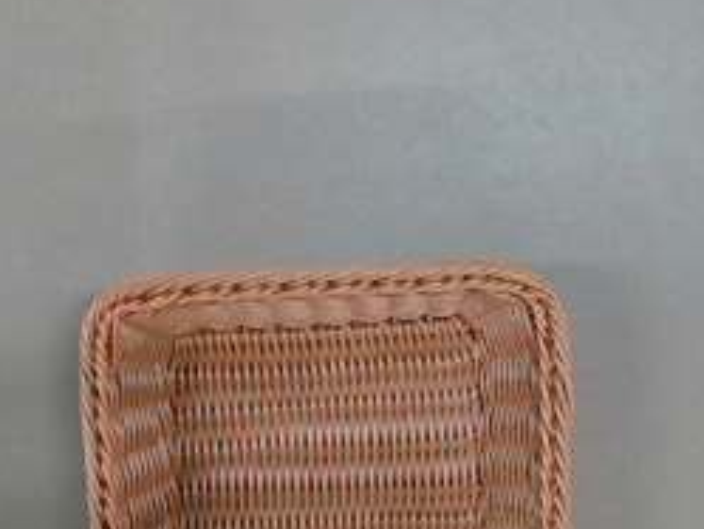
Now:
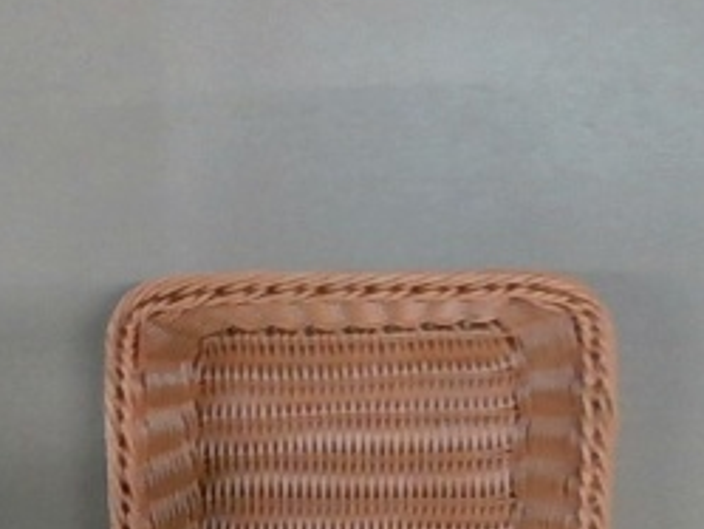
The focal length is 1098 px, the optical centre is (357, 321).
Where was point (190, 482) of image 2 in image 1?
[167, 478]
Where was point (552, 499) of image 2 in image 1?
[516, 484]
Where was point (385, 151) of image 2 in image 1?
[345, 154]
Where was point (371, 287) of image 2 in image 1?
[332, 282]
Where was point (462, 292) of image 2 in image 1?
[419, 285]
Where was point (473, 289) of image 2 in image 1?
[430, 281]
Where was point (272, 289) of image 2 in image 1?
[237, 287]
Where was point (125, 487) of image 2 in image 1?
[103, 483]
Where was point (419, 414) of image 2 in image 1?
[386, 407]
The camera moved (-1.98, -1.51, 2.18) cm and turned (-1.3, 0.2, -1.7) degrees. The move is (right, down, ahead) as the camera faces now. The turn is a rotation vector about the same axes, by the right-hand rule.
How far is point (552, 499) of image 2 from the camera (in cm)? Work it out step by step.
Match in image 1: (516, 484)
Lens distortion: small
Without the rotation = (516, 484) rotated by (1.3, -0.2, 1.7) degrees = (507, 463)
Disparity in x = 507 - 552 = -45 px
Pixels from centre = 507 - 357 = 150 px
Depth = (focal length * move right - pixels from centre * move ahead) / disparity = (1098 * (-1.98) - 150 * 2.18) / (-45) = (-2174.04 - 327) / (-45) = -2501.04 / (-45) = 55.6 cm
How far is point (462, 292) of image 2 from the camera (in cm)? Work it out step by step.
Match in image 1: (419, 285)
Lens distortion: small
Without the rotation = (419, 285) rotated by (1.3, -0.2, 1.7) degrees = (417, 262)
Disparity in x = 417 - 462 = -45 px
Pixels from centre = 417 - 357 = 60 px
Depth = (focal length * move right - pixels from centre * move ahead) / disparity = (1098 * (-1.98) - 60 * 2.18) / (-45) = (-2174.04 - 130.8) / (-45) = -2304.84 / (-45) = 51.2 cm
